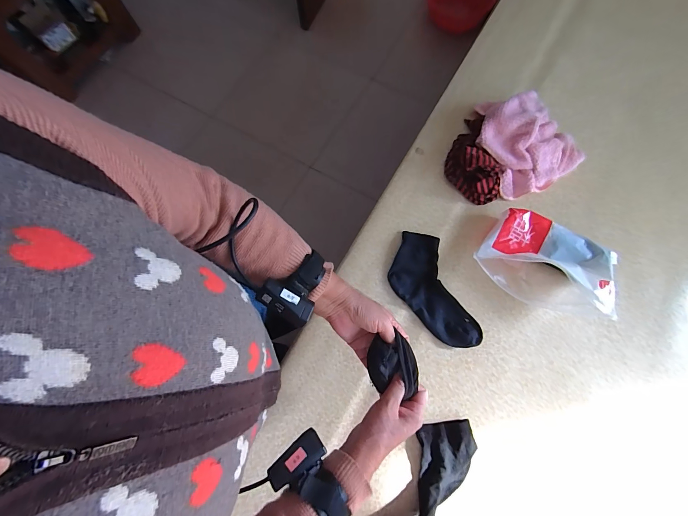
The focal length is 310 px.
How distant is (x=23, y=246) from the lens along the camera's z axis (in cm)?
13.8

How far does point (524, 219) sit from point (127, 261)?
653 millimetres

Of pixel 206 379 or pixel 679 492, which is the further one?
pixel 679 492

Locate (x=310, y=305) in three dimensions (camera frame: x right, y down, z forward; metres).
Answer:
(-0.043, 0.061, 0.395)

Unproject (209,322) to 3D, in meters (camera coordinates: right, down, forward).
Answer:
(-0.094, 0.045, 0.217)

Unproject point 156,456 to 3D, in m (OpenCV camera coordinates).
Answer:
(-0.100, 0.106, 0.166)

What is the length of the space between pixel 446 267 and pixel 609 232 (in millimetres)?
363

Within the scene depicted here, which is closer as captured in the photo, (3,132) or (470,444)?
(3,132)

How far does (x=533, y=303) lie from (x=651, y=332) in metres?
0.23

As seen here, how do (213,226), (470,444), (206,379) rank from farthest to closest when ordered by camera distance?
(470,444)
(213,226)
(206,379)

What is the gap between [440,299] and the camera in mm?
599

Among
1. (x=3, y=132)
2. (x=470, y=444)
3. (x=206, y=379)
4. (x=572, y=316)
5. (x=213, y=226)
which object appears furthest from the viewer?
(x=572, y=316)

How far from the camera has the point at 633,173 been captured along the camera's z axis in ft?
2.26

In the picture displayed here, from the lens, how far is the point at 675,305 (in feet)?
2.00

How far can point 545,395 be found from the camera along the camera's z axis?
565mm

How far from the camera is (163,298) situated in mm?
191

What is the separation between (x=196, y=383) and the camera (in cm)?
19.7

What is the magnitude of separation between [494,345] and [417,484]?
27.6 cm

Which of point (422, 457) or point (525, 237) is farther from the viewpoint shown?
point (525, 237)

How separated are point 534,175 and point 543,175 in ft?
0.06

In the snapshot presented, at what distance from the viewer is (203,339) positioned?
208 mm

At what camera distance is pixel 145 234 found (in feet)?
0.65

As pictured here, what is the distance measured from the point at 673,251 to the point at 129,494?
36.80 inches
